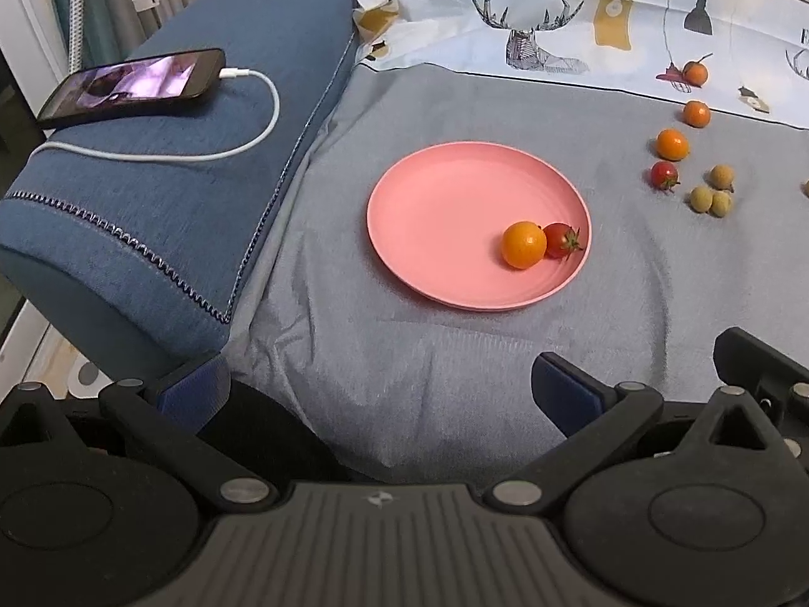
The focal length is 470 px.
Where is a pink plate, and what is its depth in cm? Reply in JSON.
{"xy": [446, 200], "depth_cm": 43.6}
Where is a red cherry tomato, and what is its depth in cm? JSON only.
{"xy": [561, 240], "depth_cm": 36.9}
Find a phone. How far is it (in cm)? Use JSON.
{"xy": [133, 85], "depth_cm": 31.4}
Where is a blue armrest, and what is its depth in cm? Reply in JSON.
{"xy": [177, 200], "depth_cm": 28.7}
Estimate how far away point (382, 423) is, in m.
0.313
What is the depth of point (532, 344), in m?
0.338
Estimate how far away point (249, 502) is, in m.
0.057
